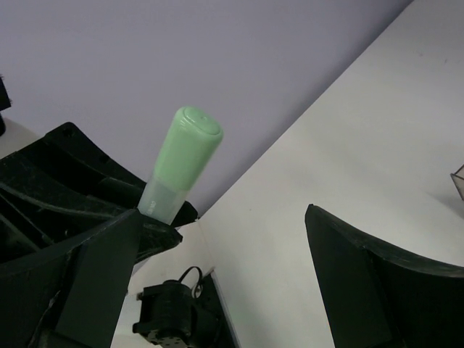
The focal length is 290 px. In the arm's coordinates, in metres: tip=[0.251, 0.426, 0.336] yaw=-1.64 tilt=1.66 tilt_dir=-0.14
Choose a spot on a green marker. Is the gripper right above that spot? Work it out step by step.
Green marker: pixel (196, 134)
Where the gripper would land: below the picture
Offset right in the picture ≈ 0.016 m
Offset up in the picture ≈ 0.012 m
Picture right, in the arm's axes = (cos(yaw), sin(yaw)) = (cos(-1.64), sin(-1.64)) = (-0.069, -0.998)
Picture up, in the arm's axes = (-sin(yaw), cos(yaw)) = (0.998, -0.069)
Move = offset right * picture right + offset up * picture up = 0.016 * (-0.069, -0.998) + 0.012 * (0.998, -0.069) = (0.011, -0.017) m
Target = tip + move = (0.251, 0.426) + (0.011, -0.017) = (0.262, 0.409) m
Distance to move = sqrt(0.011^2 + (-0.017)^2) = 0.02025 m
Lined up (within 0.02 m)? 0.02025 >= 0.02, so no
